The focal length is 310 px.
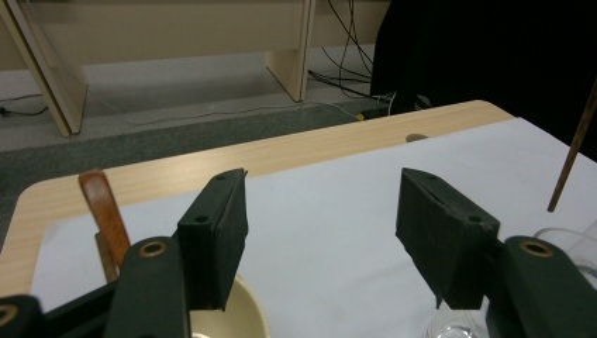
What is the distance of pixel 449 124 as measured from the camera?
1.814 ft

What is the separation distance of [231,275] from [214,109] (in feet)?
5.81

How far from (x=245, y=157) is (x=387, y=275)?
246 millimetres

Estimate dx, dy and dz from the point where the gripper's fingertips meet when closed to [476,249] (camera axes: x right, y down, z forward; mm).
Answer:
(32, 11, -43)

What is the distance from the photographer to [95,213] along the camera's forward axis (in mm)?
199

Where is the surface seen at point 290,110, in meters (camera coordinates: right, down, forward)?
(-0.040, -0.350, 1.808)

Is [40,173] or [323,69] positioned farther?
[323,69]

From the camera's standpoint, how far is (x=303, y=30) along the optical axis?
159.0 cm

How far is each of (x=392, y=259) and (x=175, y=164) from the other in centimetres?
29.8

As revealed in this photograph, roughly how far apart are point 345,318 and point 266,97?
1764 millimetres

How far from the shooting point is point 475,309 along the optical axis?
75mm

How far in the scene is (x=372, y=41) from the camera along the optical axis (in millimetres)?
1780

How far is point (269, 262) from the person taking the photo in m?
0.29

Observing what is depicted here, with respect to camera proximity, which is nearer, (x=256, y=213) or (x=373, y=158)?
(x=256, y=213)

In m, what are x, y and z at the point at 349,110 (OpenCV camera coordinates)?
(0.318, -0.360, 1.859)

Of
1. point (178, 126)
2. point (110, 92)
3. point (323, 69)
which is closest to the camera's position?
point (178, 126)

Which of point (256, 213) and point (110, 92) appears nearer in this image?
point (256, 213)

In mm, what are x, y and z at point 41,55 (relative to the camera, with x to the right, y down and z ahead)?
(-1021, -455, 1208)

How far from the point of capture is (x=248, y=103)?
1.83m

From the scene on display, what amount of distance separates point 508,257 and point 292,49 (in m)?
1.84

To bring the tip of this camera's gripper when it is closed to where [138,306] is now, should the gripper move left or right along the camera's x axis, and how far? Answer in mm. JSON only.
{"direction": "left", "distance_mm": 37}

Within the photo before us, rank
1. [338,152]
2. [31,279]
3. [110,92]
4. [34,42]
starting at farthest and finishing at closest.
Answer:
[110,92]
[34,42]
[338,152]
[31,279]

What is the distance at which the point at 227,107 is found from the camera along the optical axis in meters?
1.77

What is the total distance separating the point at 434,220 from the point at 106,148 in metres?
1.61

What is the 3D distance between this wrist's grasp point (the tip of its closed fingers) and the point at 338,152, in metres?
0.35

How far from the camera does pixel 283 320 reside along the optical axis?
9.91 inches

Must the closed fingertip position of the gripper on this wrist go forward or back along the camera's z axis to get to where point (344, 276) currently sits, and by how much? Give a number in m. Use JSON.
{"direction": "forward", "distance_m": 0.173}
